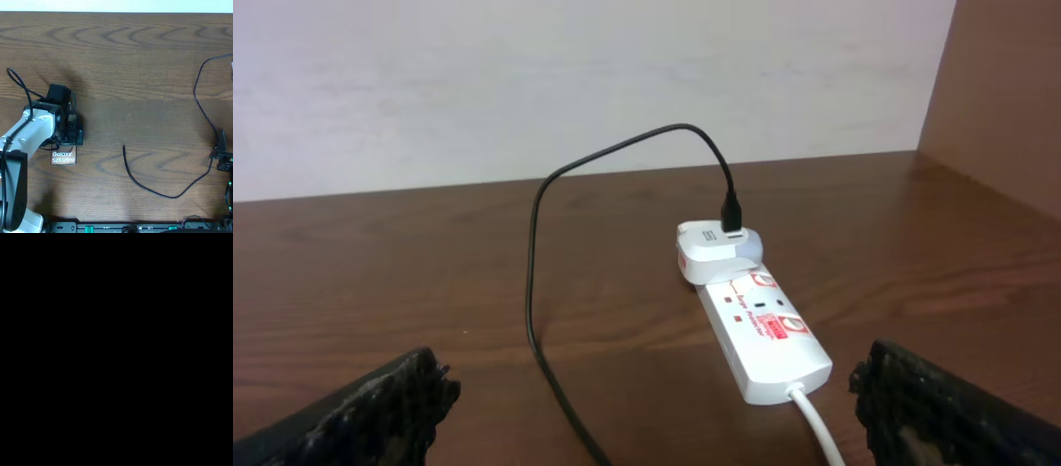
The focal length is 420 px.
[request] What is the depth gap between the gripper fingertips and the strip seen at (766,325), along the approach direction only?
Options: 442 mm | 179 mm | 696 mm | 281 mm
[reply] 179 mm
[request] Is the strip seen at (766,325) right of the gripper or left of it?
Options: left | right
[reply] right
